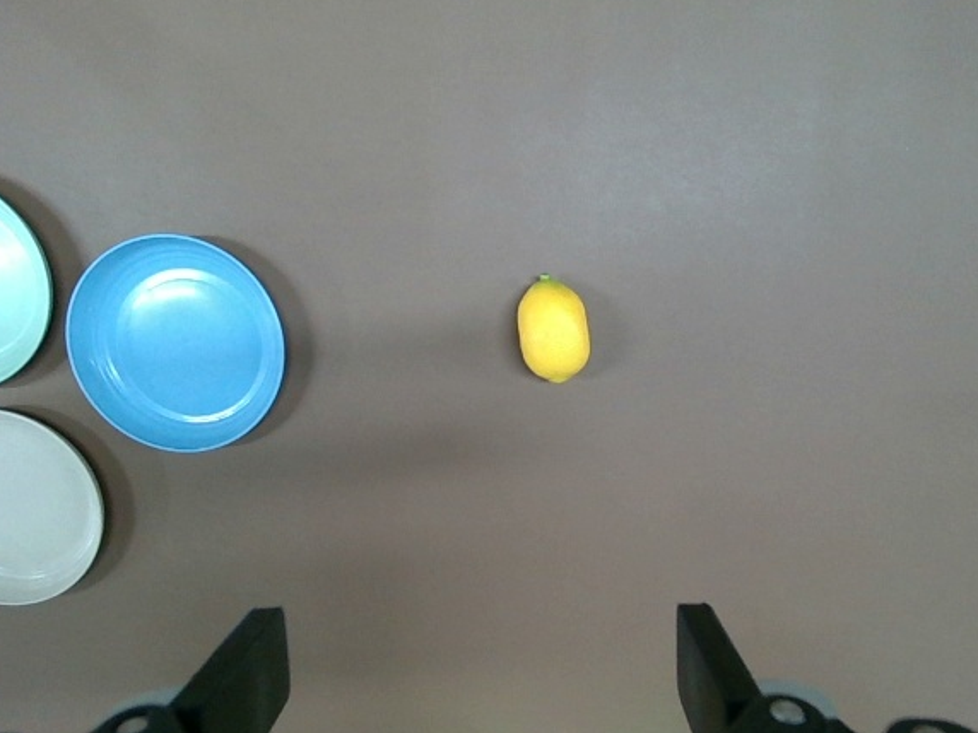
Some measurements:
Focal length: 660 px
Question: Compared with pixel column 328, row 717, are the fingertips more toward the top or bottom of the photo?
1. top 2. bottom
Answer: 1.

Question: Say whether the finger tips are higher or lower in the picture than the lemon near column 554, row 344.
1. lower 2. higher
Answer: 1.

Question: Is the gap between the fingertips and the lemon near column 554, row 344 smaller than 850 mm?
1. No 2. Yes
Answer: 2.

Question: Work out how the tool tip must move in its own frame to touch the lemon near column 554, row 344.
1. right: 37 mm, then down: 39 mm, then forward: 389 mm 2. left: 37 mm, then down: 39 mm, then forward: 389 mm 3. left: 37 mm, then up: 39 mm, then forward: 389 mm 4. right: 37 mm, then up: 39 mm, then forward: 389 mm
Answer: 4.

